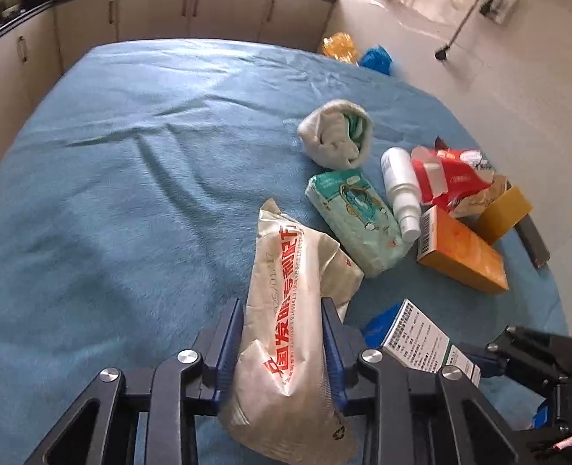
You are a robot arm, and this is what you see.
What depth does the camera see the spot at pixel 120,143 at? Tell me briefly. Around 7.0 inches.
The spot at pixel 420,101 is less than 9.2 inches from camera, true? Nope.
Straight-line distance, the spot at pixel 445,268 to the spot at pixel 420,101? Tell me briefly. Around 15.4 inches.
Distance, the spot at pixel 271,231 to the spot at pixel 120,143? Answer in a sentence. I get 6.0 inches.
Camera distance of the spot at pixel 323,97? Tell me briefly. Estimated at 11.9 inches.
